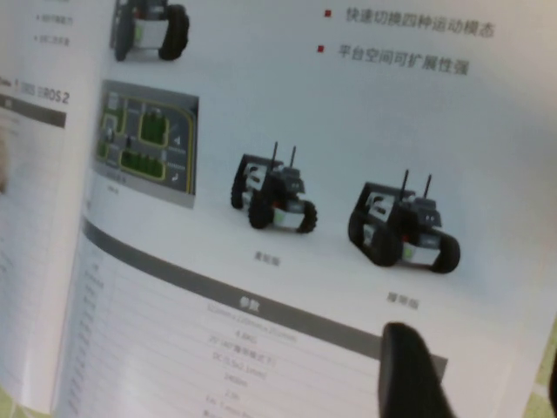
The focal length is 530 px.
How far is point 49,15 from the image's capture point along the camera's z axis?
0.241 meters

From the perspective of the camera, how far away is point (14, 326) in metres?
0.273

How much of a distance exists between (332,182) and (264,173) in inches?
0.94

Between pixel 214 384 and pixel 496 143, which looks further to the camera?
pixel 214 384

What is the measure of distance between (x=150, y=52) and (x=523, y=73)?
0.128m

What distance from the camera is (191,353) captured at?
0.194 meters

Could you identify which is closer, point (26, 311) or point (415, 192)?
point (415, 192)

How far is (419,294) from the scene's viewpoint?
154 mm

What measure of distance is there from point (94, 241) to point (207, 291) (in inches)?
2.54

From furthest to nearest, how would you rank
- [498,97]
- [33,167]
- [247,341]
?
[33,167] → [247,341] → [498,97]

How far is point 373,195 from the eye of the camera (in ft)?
0.518

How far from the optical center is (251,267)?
0.179m

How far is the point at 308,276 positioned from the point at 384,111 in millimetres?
56

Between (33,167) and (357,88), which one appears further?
(33,167)

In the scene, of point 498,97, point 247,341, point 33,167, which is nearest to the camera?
point 498,97

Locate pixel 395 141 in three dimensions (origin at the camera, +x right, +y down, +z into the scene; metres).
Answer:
(0.035, -0.023, 0.154)

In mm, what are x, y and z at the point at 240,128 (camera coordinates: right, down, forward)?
(-12, -31, 178)

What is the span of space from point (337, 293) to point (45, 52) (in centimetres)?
17.8

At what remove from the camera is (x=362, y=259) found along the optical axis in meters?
0.161

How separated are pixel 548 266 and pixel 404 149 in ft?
0.160

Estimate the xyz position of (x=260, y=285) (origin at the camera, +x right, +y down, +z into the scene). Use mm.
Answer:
(-5, 22, 178)

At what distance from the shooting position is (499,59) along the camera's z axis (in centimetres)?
14.0

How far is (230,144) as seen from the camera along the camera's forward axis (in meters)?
0.180
